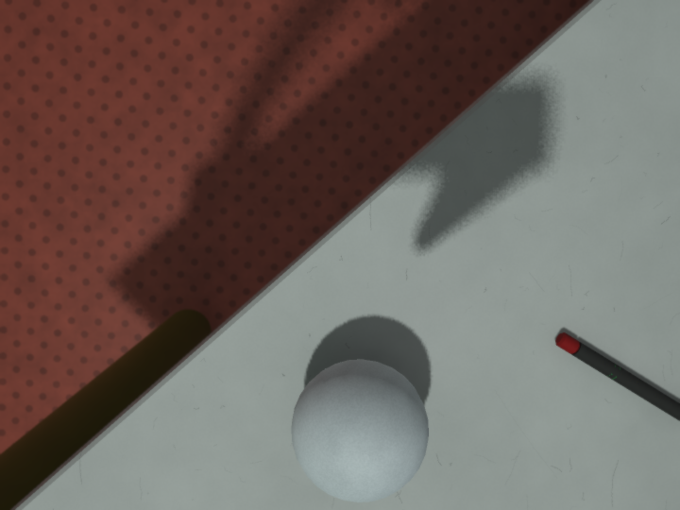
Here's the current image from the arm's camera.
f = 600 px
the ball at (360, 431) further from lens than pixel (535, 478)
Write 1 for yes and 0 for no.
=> 0
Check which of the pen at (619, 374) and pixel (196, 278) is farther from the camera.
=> pixel (196, 278)
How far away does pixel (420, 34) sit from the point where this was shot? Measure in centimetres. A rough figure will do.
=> 115 centimetres
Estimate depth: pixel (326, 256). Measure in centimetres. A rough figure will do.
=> 27 centimetres
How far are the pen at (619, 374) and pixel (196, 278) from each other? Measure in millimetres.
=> 993 millimetres
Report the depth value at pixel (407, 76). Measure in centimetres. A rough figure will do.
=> 116 centimetres
